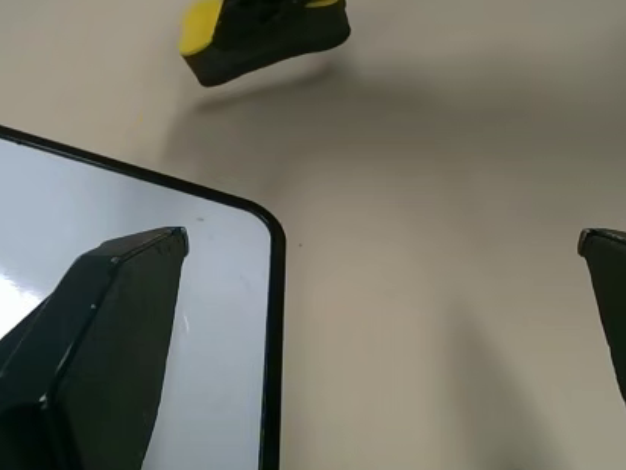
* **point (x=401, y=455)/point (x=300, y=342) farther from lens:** point (x=300, y=342)
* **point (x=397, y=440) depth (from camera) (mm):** 139
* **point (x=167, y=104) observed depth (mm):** 267
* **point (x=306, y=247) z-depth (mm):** 185
